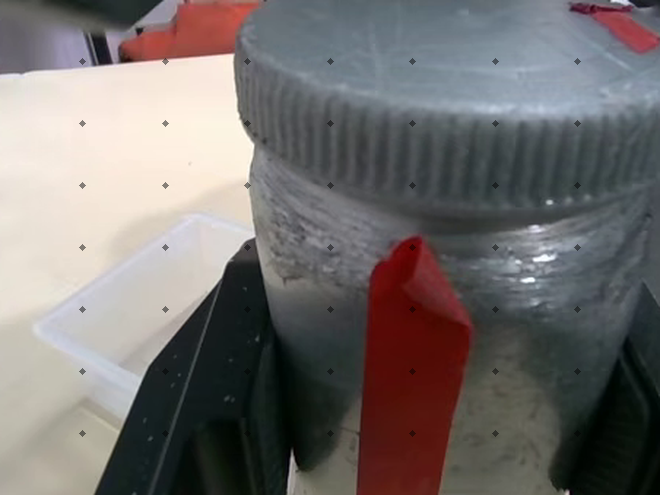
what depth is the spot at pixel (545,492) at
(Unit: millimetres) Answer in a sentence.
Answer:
In this image, the depth of the spot at pixel (545,492) is roughly 70 millimetres.
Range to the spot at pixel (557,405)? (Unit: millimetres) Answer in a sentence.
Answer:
The spot at pixel (557,405) sits 61 millimetres from the camera.
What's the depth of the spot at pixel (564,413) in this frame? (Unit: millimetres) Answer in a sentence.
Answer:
Measured from the camera, the spot at pixel (564,413) is 63 millimetres away.
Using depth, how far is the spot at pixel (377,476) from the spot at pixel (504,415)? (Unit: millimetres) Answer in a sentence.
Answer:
The direct distance between the spot at pixel (377,476) and the spot at pixel (504,415) works out to 16 millimetres.
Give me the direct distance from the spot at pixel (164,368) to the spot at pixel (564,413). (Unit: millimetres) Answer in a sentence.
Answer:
A straight line from the spot at pixel (164,368) to the spot at pixel (564,413) would be 45 millimetres long.
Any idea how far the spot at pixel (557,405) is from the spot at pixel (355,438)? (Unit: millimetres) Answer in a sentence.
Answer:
A straight line from the spot at pixel (557,405) to the spot at pixel (355,438) would be 23 millimetres long.
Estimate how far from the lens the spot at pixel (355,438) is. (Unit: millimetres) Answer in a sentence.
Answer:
From the lens, the spot at pixel (355,438) is about 67 millimetres away.
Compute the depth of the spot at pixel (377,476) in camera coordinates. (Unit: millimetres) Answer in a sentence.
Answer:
The spot at pixel (377,476) is at a depth of 64 millimetres.
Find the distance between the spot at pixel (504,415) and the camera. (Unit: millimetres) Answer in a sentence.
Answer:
Along the camera's viewing axis, the spot at pixel (504,415) is 60 millimetres out.
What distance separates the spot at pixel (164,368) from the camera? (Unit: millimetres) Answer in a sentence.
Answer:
In this image, the depth of the spot at pixel (164,368) is roughly 66 millimetres.
